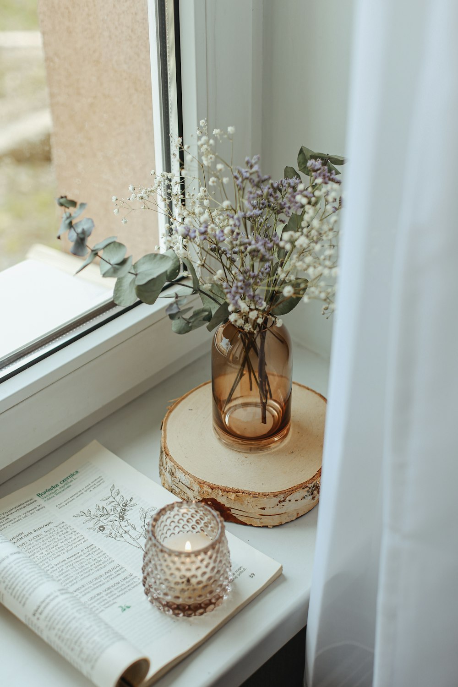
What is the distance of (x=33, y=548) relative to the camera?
0.84 metres

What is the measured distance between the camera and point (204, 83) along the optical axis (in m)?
0.98

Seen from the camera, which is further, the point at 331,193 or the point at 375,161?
the point at 331,193

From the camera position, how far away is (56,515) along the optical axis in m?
0.89

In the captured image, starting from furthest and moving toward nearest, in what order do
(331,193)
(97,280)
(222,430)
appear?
(97,280)
(222,430)
(331,193)

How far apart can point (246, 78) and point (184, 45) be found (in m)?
0.12

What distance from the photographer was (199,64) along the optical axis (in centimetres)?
96

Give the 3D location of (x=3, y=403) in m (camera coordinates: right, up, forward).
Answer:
(-0.32, -0.08, 0.89)

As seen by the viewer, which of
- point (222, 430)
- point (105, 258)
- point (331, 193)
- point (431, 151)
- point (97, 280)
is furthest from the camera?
point (97, 280)

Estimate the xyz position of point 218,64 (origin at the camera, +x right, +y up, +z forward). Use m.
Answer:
(-0.02, 0.43, 0.98)

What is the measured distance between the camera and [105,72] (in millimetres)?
1018

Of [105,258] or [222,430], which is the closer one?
[105,258]

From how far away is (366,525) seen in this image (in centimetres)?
70

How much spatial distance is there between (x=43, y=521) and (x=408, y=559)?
50cm

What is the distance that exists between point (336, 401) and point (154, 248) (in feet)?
2.04

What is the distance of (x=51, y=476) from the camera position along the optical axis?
0.95 metres

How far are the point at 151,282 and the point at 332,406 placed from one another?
0.91ft

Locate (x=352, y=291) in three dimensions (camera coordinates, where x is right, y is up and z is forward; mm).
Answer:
(101, 42, 521)

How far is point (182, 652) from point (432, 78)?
630 millimetres

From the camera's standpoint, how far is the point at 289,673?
39.4 inches

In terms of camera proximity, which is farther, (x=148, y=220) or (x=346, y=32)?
(x=148, y=220)

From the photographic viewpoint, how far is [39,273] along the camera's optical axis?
1069mm

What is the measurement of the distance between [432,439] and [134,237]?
2.35 ft
